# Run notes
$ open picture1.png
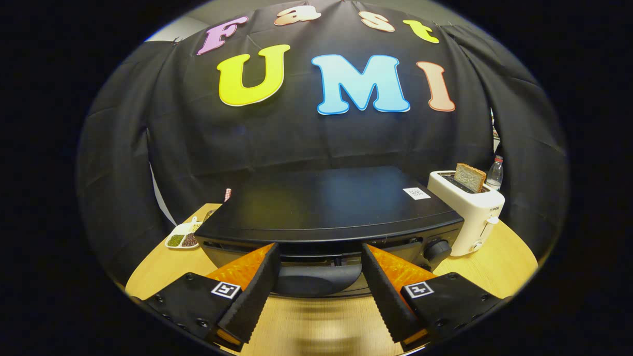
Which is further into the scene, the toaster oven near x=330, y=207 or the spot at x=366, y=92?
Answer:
The spot at x=366, y=92
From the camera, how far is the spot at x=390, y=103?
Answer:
20.5 inches
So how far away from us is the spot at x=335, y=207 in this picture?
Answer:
7.7 inches
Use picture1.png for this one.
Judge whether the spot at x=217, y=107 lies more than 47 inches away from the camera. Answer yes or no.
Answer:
No
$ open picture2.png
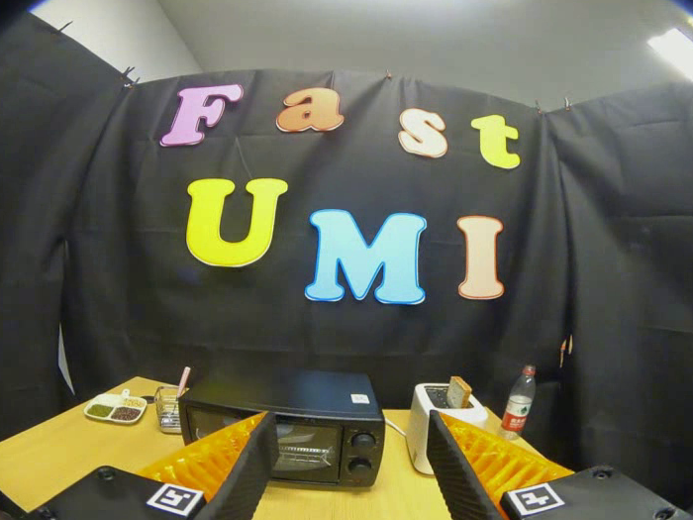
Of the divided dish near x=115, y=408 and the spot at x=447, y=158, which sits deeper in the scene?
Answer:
The spot at x=447, y=158
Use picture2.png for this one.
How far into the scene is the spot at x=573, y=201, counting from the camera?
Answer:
35.3 inches
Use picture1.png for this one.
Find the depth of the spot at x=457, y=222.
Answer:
5.0 inches
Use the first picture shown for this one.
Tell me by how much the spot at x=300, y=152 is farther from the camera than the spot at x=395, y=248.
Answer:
17.8 inches
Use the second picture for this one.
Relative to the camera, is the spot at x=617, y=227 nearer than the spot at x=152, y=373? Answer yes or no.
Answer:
Yes
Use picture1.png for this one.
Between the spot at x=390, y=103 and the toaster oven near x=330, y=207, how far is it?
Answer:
21.7 inches
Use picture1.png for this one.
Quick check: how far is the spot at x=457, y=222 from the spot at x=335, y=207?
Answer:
5.9 inches
